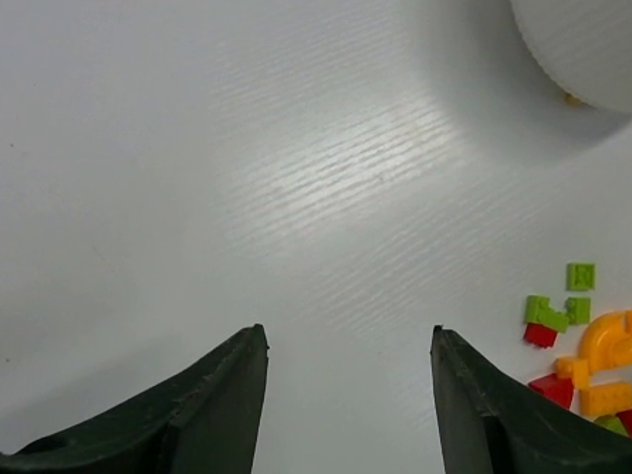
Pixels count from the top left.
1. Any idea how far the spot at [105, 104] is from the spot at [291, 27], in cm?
9.6
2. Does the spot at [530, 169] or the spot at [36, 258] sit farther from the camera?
spot at [530, 169]
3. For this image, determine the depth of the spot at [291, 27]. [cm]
28.5
